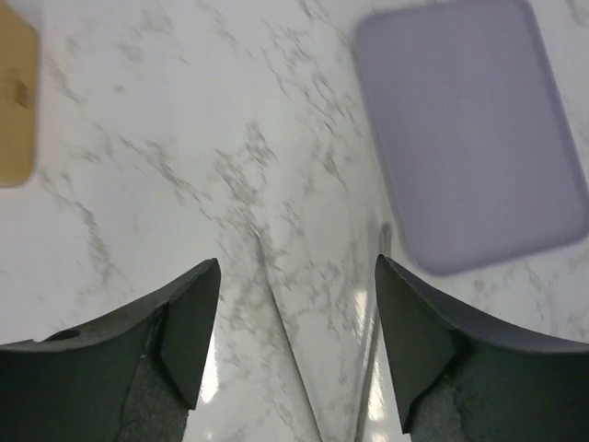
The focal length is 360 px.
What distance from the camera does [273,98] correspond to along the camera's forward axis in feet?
1.31

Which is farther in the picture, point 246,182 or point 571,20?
point 571,20

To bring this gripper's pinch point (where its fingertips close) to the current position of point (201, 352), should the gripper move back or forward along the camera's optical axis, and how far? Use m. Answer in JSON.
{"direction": "back", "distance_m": 0.026}

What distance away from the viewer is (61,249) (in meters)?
0.37

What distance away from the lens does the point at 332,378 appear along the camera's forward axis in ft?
1.23

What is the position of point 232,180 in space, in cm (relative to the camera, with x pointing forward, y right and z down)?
(38.8, -7.3, -4.5)

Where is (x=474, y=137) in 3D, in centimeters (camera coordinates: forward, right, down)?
(40.9, 19.9, -9.7)

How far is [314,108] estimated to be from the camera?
15.85 inches

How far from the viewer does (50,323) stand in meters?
0.36

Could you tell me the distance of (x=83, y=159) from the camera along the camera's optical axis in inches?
14.93

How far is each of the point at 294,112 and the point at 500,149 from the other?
0.782 feet

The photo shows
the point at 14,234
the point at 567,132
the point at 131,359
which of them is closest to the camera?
the point at 131,359

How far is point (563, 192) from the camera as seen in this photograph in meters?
0.41

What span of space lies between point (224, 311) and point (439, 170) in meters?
0.28

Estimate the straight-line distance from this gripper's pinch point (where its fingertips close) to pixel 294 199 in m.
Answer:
0.25

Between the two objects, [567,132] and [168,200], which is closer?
[168,200]

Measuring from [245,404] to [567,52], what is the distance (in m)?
0.55

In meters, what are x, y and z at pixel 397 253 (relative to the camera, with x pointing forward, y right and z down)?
(0.392, 0.106, 0.034)

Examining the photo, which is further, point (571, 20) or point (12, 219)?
point (571, 20)

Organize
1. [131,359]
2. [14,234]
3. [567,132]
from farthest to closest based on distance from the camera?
[567,132] → [14,234] → [131,359]

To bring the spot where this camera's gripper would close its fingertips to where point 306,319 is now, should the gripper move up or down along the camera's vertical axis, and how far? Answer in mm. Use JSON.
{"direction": "down", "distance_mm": 83}

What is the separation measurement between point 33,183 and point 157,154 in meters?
0.13

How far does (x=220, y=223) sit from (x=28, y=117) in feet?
0.74

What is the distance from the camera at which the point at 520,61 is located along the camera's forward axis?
422 millimetres

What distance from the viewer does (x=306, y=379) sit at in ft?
1.23

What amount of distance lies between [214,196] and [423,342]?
32.3cm

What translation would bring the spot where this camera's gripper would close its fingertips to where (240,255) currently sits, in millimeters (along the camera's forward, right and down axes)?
(232, -61, 16)
